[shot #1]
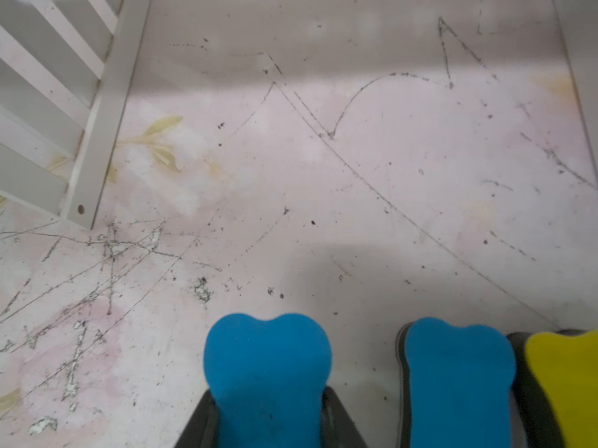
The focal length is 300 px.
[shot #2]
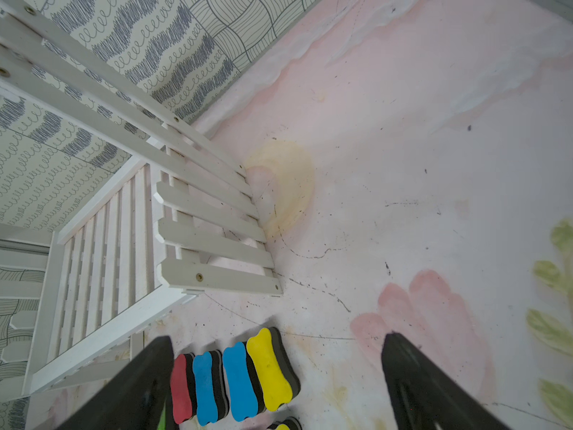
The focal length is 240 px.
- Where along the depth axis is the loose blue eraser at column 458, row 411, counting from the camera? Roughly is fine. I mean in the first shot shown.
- 12 centimetres
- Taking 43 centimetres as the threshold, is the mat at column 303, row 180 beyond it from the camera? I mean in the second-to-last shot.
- no
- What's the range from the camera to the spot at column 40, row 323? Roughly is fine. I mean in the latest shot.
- 30 centimetres
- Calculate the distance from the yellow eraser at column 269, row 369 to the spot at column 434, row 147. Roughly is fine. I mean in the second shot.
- 29 centimetres
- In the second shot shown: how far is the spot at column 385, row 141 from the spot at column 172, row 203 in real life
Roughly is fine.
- 25 centimetres
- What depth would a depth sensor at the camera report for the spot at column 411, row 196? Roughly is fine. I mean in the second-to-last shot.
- 17 centimetres
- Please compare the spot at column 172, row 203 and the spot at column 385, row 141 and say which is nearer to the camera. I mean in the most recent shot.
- the spot at column 172, row 203
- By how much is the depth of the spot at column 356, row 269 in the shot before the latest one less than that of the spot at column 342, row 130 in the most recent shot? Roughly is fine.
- 17 centimetres
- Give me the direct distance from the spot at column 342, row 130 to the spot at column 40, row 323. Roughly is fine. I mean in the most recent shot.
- 47 centimetres
